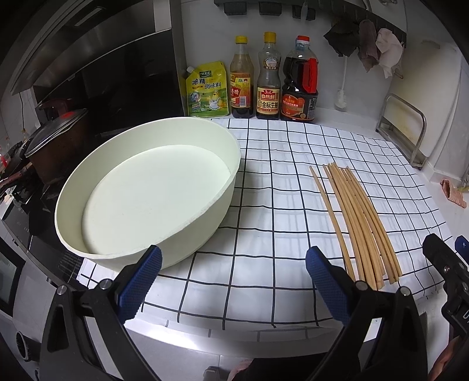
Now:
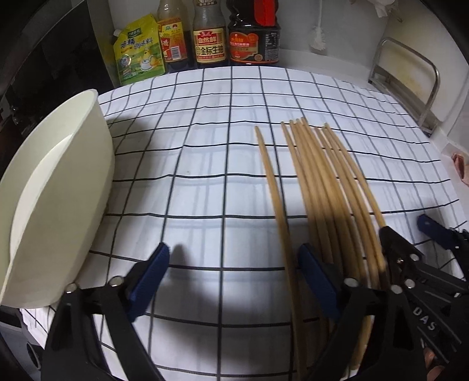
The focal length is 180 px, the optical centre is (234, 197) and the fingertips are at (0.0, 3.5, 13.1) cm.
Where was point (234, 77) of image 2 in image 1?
[289, 130]
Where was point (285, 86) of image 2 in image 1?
[321, 139]
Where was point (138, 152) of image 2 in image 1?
[239, 172]
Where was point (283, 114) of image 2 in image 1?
[323, 159]
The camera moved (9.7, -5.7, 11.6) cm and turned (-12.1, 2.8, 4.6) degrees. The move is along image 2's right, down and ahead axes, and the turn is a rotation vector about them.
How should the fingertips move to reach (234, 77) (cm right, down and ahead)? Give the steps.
In image 1: (289, 130)
Lens distortion: too large to triangulate
Depth ~ 24.6 cm
Right of the camera ~ 0.1 cm
Down from the camera ~ -19.4 cm
Offset = (right, down, depth) - fingertips = (0.1, -19.4, 24.6) - (0.0, 3.5, 13.1) = (0.1, -22.9, 11.5) cm
Is that point where the fingertips would close? no
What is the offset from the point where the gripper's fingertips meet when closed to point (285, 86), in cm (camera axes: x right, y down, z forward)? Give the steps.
In image 1: (321, 139)
Lens distortion: too large to triangulate
Depth ~ 23.8 cm
Right of the camera ~ 8.2 cm
Down from the camera ~ -17.6 cm
Offset = (right, down, depth) - fingertips = (8.2, -17.6, 23.8) - (0.0, 3.5, 13.1) = (8.2, -21.1, 10.7) cm
Is that point where the fingertips would close? no
